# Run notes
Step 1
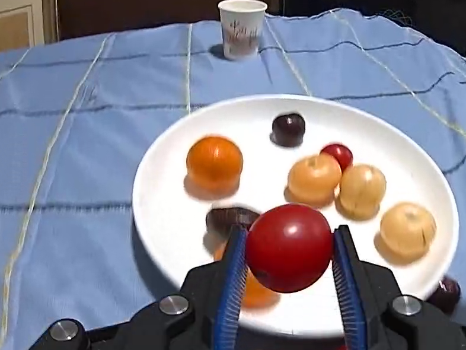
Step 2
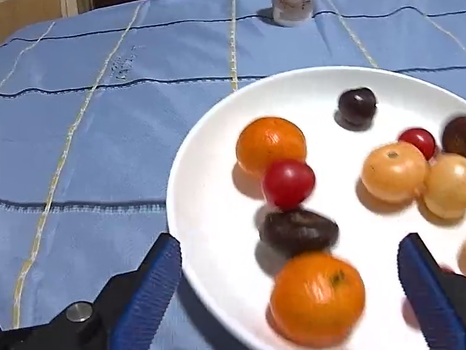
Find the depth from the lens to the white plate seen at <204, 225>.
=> About 20.8 centimeters.
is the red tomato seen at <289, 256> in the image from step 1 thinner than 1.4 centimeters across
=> no
